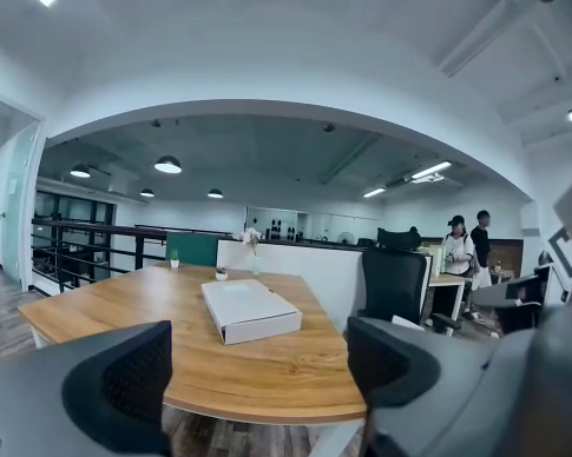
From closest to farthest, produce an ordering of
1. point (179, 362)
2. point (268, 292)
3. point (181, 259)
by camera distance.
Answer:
point (179, 362)
point (268, 292)
point (181, 259)

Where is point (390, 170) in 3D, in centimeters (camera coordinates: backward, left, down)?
(-495.4, -317.4, -175.0)

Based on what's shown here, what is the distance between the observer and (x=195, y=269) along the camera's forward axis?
102.3 centimetres

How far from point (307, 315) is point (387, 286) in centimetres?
85.5

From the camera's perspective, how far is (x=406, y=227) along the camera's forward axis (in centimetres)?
529.4

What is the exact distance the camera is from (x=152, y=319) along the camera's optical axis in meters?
0.393

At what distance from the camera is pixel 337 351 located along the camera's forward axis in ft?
1.316

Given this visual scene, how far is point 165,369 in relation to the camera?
0.076m

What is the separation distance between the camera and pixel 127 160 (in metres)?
4.128

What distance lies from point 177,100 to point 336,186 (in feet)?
18.093

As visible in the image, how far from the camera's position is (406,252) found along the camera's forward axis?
1.234 metres

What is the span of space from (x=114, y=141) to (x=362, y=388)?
6.051 meters

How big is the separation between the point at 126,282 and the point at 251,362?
2.308 ft

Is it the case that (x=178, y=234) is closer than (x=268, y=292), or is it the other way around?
(x=268, y=292)

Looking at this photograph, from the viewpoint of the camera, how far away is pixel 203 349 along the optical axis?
13.18 inches

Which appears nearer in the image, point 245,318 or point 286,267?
point 245,318

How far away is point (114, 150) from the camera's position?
3.561m

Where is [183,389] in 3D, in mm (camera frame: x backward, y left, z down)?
(-209, 169, 282)

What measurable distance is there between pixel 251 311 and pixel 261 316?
0.111ft

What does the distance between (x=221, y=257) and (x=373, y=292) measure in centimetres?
108.7

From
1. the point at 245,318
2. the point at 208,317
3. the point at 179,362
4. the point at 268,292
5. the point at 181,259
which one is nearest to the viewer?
the point at 179,362

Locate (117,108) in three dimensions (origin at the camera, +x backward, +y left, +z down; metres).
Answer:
(-1.146, 1.676, -1.281)

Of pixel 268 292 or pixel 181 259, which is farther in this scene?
pixel 181 259
